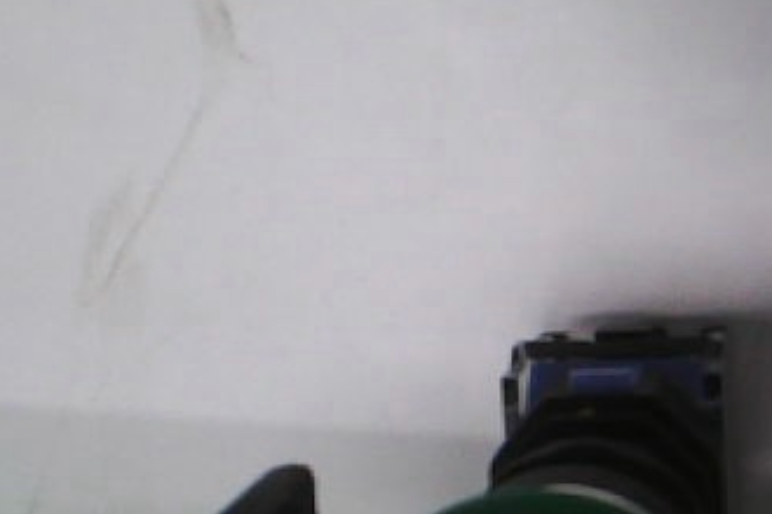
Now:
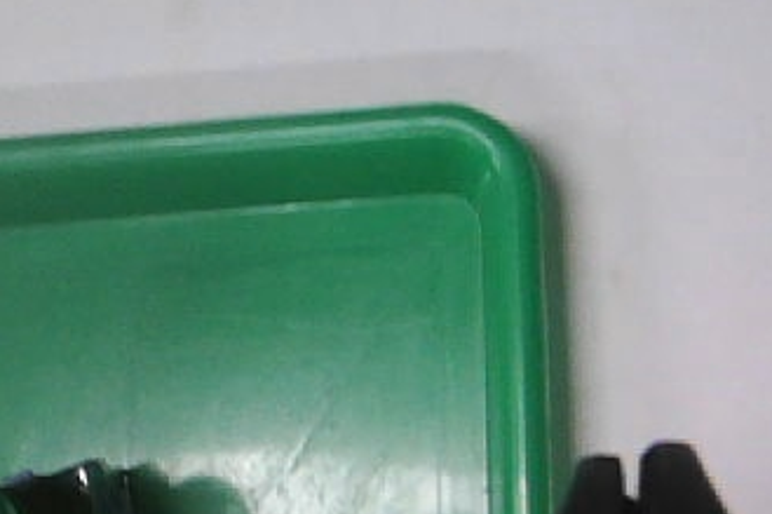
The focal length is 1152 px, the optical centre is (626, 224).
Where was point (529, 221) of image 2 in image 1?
out of view
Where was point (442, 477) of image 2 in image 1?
out of view
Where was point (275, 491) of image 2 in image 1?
out of view
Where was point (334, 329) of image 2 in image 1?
out of view
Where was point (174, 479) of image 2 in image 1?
out of view
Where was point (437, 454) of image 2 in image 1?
out of view
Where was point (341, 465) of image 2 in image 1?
out of view
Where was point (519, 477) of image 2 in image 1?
out of view
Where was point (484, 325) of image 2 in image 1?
out of view
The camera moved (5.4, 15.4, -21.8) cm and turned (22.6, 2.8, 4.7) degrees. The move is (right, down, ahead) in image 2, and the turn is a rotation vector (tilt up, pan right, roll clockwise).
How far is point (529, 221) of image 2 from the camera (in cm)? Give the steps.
In image 1: out of view, so can't triangulate
Depth ≈ 33.1 cm
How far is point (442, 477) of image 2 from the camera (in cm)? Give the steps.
In image 1: out of view, so can't triangulate
Depth ≈ 33.9 cm
